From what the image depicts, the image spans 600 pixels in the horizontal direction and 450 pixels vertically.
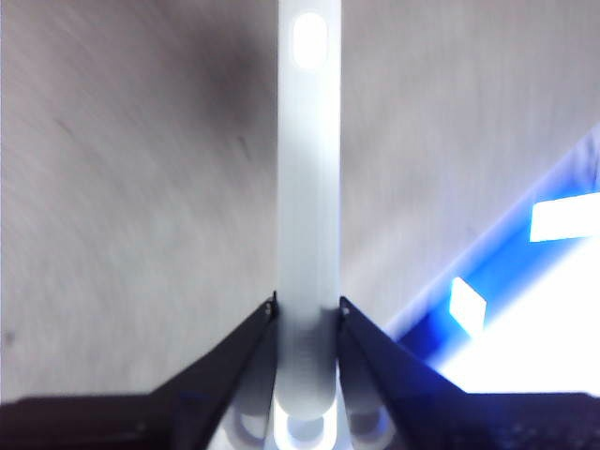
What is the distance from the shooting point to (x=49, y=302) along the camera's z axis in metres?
0.299

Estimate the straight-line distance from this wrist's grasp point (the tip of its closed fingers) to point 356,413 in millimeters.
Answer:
29

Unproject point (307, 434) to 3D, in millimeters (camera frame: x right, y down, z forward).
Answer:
(0, 58, 119)

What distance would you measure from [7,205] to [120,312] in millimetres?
110

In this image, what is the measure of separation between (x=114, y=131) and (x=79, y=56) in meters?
0.056

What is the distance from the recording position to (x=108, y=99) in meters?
0.288

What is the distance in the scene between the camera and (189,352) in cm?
29.2

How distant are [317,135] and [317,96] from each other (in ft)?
0.035

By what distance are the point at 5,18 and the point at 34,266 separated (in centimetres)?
17.3

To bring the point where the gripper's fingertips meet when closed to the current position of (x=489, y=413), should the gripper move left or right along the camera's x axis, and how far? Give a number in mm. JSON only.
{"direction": "right", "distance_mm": 22}

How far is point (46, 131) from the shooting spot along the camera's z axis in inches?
11.55

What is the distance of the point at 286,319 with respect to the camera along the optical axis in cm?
11.7

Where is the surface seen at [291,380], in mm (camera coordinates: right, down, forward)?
(-4, 42, 116)

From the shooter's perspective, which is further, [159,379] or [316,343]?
[159,379]

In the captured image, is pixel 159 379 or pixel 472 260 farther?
pixel 159 379

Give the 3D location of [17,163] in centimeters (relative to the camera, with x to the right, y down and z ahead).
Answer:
(-20.1, -4.3, 29.6)

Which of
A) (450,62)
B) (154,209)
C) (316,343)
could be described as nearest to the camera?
(316,343)

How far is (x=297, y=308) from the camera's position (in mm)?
116

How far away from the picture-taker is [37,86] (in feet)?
0.958

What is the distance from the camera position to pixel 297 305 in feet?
0.380

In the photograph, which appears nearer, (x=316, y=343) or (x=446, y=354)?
(x=316, y=343)

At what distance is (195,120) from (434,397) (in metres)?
0.259

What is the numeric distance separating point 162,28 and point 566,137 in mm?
268

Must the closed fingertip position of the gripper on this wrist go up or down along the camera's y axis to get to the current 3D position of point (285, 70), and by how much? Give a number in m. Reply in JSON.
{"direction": "up", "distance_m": 0.072}

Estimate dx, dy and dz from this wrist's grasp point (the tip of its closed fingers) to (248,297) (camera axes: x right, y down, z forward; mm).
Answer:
(-40, 19, 164)

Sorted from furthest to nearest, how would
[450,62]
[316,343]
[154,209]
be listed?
[154,209] → [450,62] → [316,343]

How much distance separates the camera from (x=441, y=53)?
0.268 metres
